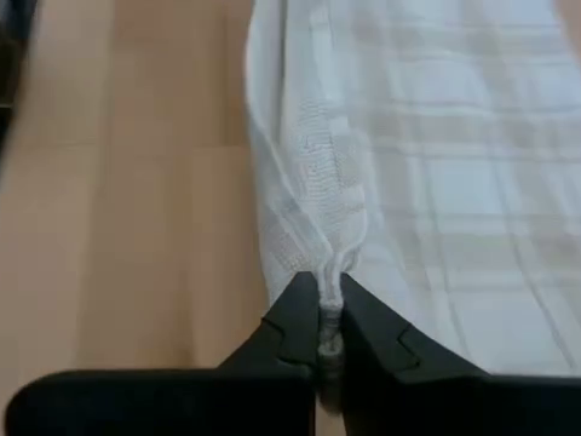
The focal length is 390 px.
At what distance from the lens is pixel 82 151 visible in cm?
20.5

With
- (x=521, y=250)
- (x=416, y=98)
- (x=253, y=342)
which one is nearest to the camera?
(x=253, y=342)

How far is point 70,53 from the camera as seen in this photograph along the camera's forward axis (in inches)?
9.28

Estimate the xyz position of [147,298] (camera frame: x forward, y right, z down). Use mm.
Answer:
(174, -64, 36)

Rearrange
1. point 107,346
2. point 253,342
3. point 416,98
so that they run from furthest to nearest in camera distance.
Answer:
point 416,98 → point 107,346 → point 253,342

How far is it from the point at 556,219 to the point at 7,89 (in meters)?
0.29

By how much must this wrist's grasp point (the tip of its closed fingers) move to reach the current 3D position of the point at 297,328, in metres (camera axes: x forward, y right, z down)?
(-0.037, -0.010, 0.001)

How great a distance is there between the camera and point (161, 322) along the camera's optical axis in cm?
17.0

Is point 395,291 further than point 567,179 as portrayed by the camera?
No

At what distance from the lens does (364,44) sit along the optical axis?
248mm

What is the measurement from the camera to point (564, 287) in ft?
0.62

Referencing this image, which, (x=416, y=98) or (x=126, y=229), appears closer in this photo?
(x=126, y=229)

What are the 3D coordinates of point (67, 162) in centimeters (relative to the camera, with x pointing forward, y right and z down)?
(20.2, -11.5, -2.8)

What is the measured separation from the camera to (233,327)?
0.563ft

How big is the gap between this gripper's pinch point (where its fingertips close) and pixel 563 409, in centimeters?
7.5

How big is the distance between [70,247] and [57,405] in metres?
0.17

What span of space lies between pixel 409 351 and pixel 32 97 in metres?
0.24

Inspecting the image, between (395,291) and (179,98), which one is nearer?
(395,291)

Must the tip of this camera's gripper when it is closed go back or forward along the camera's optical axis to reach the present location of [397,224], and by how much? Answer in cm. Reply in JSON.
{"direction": "forward", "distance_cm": 8.6}

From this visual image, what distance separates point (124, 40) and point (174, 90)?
0.175 ft

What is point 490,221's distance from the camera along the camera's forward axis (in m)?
0.20

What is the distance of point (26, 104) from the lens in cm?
21.6

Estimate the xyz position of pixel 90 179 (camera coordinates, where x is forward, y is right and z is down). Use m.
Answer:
(0.198, -0.101, -0.019)

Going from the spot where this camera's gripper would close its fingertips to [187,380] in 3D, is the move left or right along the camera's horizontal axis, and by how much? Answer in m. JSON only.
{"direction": "left", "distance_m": 0.020}

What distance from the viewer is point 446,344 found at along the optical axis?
170 millimetres

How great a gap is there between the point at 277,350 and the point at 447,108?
0.692 feet

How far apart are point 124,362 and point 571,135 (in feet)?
0.88
